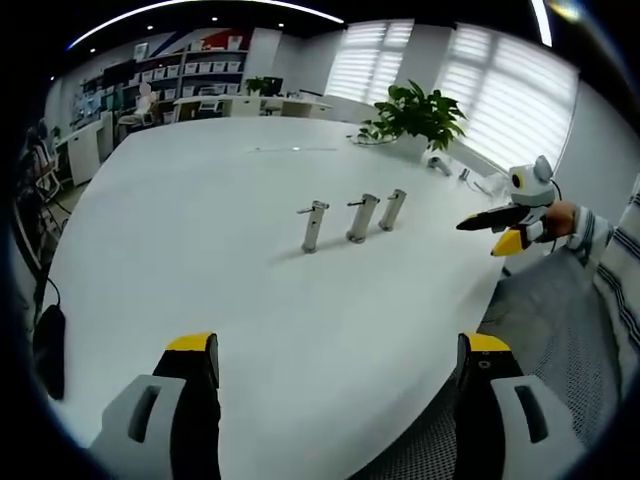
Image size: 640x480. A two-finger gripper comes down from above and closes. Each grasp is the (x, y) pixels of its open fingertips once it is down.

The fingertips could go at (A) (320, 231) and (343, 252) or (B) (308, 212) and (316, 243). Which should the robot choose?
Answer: B

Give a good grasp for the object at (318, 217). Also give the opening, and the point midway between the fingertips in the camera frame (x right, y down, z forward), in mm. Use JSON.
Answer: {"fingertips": [[299, 217], [319, 236]], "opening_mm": 37, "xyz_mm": [-28, -19, 230]}

